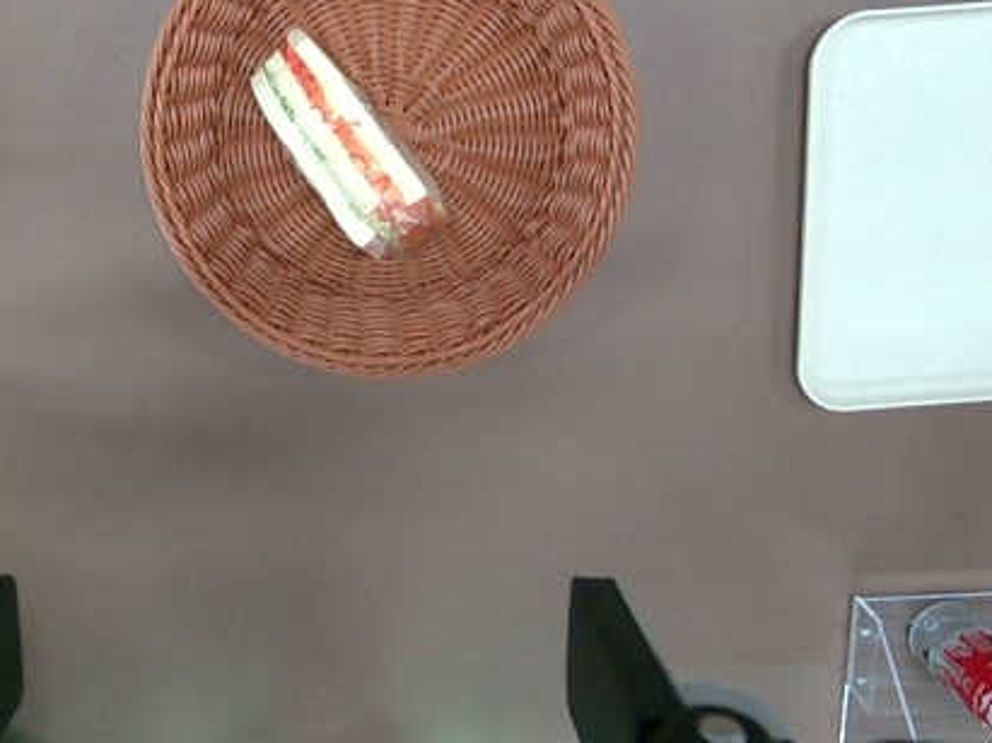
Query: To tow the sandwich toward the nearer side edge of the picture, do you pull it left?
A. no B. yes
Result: B. yes
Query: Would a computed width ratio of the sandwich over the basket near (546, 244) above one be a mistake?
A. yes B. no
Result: A. yes
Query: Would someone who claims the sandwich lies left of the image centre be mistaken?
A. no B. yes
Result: A. no
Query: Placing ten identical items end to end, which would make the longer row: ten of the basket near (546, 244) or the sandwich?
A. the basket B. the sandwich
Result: A. the basket
